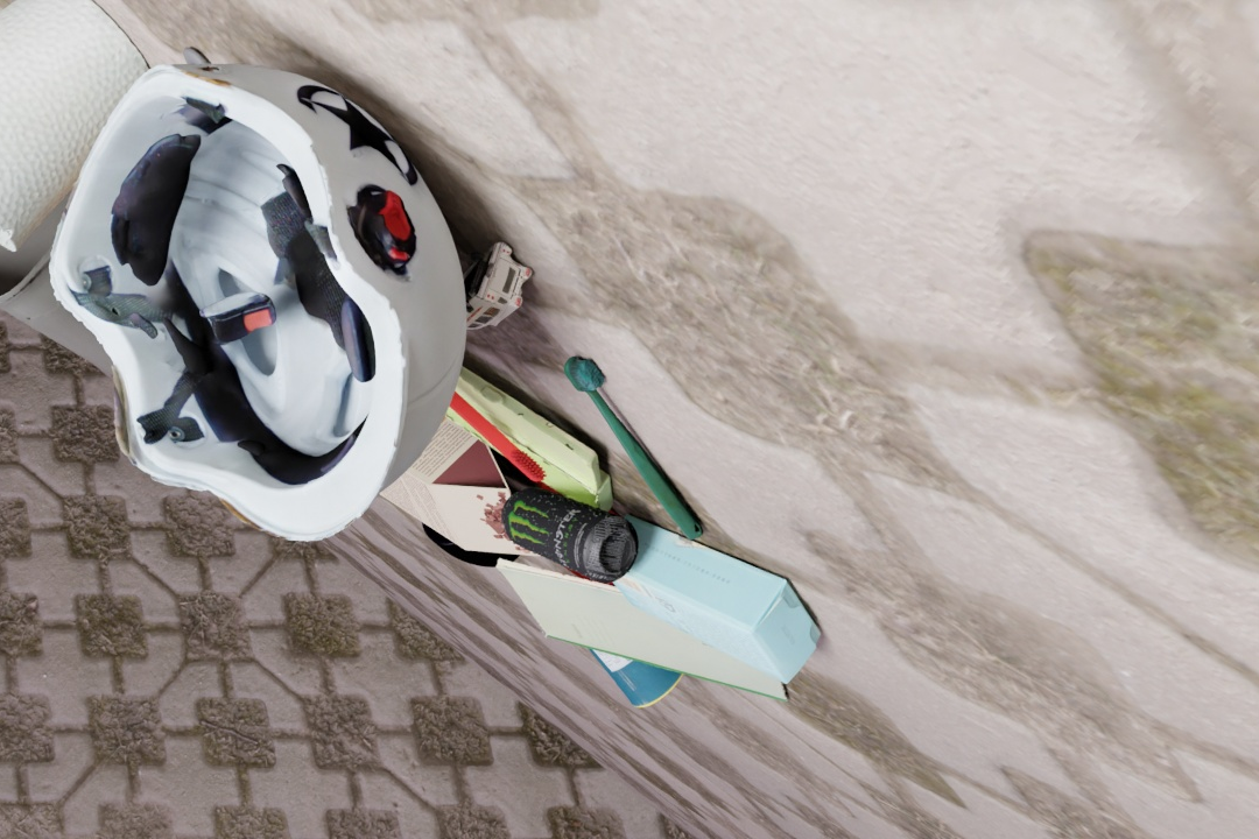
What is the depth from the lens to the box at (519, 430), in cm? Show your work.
Opposite edges: (453, 394), (612, 497)
Actual size parallel to the image plane: about 15.3 cm
Size in the image = sqrt((612 - 453)^2 + (497 - 394)^2) = 189 px
Focal length: about 1070 px
Distance = focal length * actual size / size in the image = 1070 * 15.3 / 189 = 86.6 cm
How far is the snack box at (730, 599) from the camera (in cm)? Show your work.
Opposite edges: (636, 556), (816, 649)
Actual size parallel to the image plane: about 15.8 cm
Size in the image = sqrt((816 - 636)^2 + (649 - 556)^2) = 203 px
Distance = focal length * actual size / size in the image = 1070 * 15.8 / 203 = 83.3 cm
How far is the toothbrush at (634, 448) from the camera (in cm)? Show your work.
Opposite edges: (572, 357), (701, 534)
Actual size parallel to the image plane: about 15.0 cm
Size in the image = sqrt((701 - 572)^2 + (534 - 357)^2) = 219 px
Distance = focal length * actual size / size in the image = 1070 * 15.0 / 219 = 73.3 cm
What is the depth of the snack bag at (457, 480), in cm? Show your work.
Opposite edges: (409, 467), (534, 555)
Actual size parallel to the image plane: about 14.3 cm
Size in the image = sqrt((534 - 409)^2 + (555 - 467)^2) = 153 px
Distance = focal length * actual size / size in the image = 1070 * 14.3 / 153 = 100.0 cm
